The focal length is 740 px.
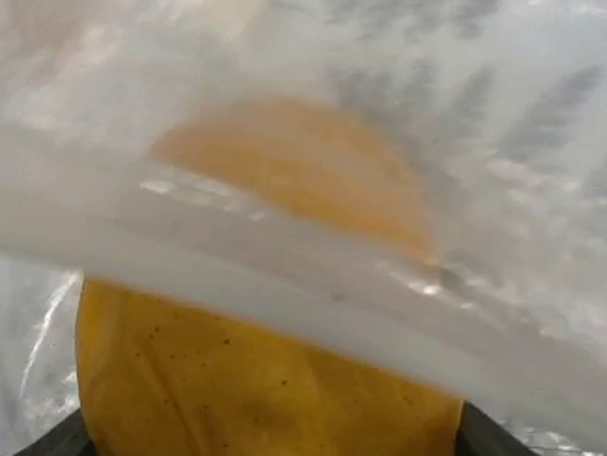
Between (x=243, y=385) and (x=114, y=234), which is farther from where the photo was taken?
(x=114, y=234)

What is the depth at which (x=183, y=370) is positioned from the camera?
10.0cm

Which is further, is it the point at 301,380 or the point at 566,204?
the point at 566,204

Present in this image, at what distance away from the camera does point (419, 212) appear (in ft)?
0.510

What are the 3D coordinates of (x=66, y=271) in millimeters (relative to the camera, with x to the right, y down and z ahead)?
(-54, 10, 167)

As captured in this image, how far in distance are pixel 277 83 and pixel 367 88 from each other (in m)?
0.019

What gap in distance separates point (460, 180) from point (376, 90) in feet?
0.085

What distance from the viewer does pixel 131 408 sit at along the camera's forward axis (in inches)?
4.00

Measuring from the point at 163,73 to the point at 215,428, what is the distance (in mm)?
92

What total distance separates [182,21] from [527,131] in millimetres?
78

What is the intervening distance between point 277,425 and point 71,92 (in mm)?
102

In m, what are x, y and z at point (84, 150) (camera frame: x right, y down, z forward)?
(-0.048, -0.017, 0.164)

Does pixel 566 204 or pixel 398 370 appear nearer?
pixel 398 370

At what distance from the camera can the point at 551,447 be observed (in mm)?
148

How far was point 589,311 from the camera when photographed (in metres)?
0.149

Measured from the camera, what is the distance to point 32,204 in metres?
0.164

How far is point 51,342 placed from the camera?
16.7 centimetres

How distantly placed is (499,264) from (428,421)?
2.26 inches

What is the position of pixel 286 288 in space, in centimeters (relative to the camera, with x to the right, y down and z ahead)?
(-0.3, 1.0, 11.3)

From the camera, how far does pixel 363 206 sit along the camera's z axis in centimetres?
11.0

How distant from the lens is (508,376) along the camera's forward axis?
0.491 feet
